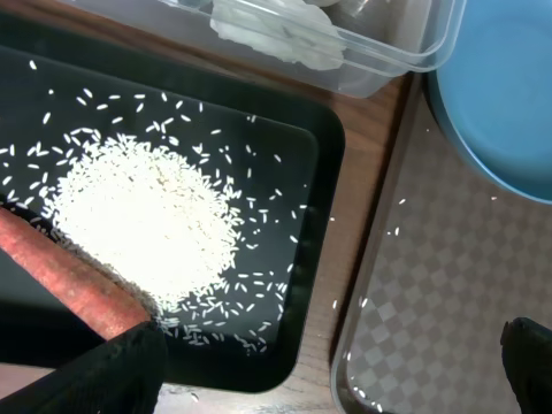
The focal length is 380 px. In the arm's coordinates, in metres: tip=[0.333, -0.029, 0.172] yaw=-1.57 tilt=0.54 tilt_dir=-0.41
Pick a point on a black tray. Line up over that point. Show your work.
Black tray: at (21, 328)
Going straight down, the gripper lands at: (272, 261)
Gap right in the picture ≈ -0.157 m
Gap up in the picture ≈ -0.041 m
Picture right, in the arm's axes = (cos(yaw), sin(yaw)) = (cos(-1.57), sin(-1.57)) = (0.001, -1.000)
Picture up, in the arm's axes = (-sin(yaw), cos(yaw)) = (1.000, 0.001)
Move = gap right × picture right + gap up × picture up = -0.157 × (0.001, -1.000) + (-0.041) × (1.000, 0.001) = (-0.041, 0.157) m
New position = tip + move = (0.333, -0.029) + (-0.041, 0.157) = (0.292, 0.128) m
Distance to move = √((-0.041)² + 0.157²) = 0.162 m
Lined up to begin with (within 0.02 m)? 0.162 ≥ 0.02, so no
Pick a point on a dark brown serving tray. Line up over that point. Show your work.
Dark brown serving tray: at (493, 258)
Going straight down, the gripper lands at: (272, 261)
Gap right in the picture ≈ 0.181 m
Gap up in the picture ≈ 0.000 m
Picture right, in the arm's axes = (cos(yaw), sin(yaw)) = (cos(-1.57), sin(-1.57)) = (0.001, -1.000)
Picture up, in the arm's axes = (-sin(yaw), cos(yaw)) = (1.000, 0.001)
Move = gap right × picture right + gap up × picture up = 0.181 × (0.001, -1.000) + 0.000 × (1.000, 0.001) = (0.000, -0.181) m
New position = tip + move = (0.333, -0.029) + (0.000, -0.181) = (0.333, -0.210) m
Distance to move = √(0.000² + (-0.181)²) = 0.181 m
Lined up to begin with (within 0.02 m)? 0.181 ≥ 0.02, so no
